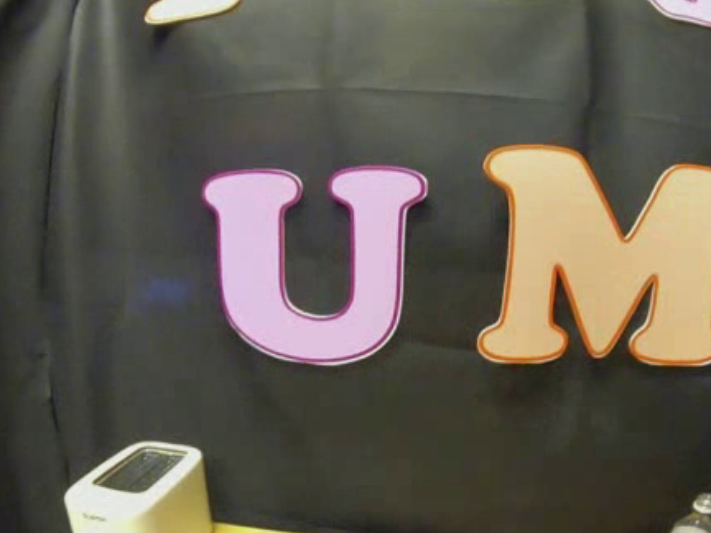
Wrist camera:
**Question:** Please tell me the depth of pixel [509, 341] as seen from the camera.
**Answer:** around 60.7cm

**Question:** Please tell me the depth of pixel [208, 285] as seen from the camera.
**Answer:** around 69.2cm

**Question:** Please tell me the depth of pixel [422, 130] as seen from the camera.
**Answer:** around 62.9cm

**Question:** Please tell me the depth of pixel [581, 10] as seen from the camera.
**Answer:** around 58.6cm

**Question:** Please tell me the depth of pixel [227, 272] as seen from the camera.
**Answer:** around 68.0cm

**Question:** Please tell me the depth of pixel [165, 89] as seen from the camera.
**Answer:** around 70.8cm

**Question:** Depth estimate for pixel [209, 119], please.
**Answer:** around 69.0cm

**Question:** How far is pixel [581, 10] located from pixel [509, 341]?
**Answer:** around 52.1cm

